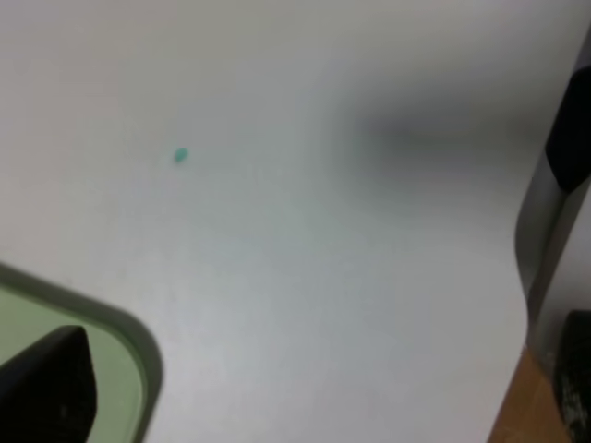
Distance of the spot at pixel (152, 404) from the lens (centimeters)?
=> 28.6 centimeters
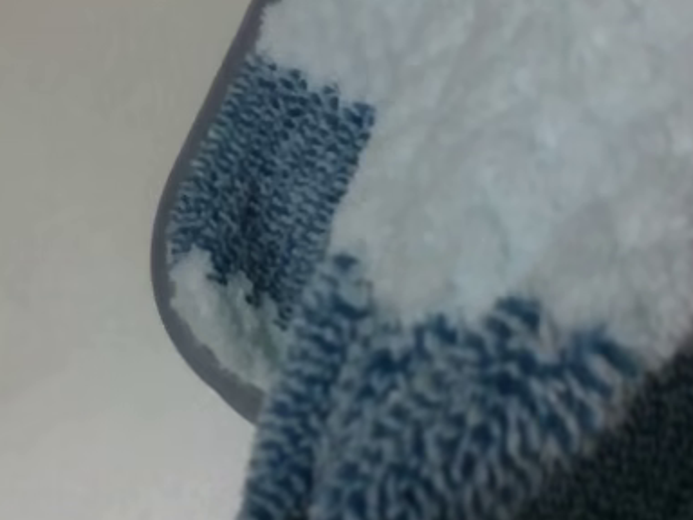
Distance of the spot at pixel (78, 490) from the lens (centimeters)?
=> 24.1 centimeters
